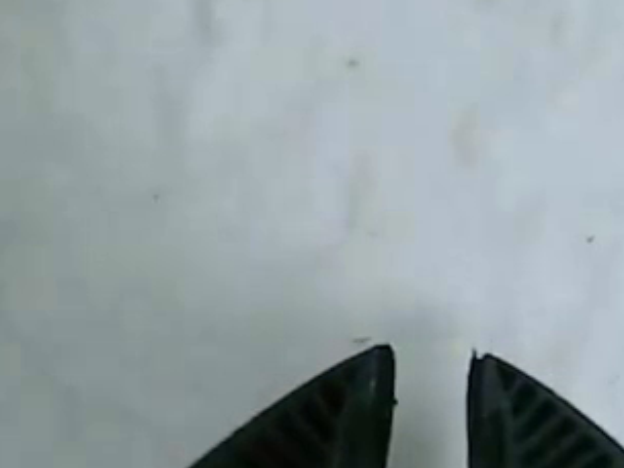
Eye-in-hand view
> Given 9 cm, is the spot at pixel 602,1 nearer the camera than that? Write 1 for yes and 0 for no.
0
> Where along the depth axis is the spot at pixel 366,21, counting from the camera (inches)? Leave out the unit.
6.5
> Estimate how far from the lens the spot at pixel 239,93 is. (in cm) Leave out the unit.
16.6
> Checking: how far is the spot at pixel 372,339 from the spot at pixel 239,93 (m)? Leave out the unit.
0.049
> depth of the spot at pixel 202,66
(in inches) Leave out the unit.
6.6
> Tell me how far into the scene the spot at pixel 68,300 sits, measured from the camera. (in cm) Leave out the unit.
16.4
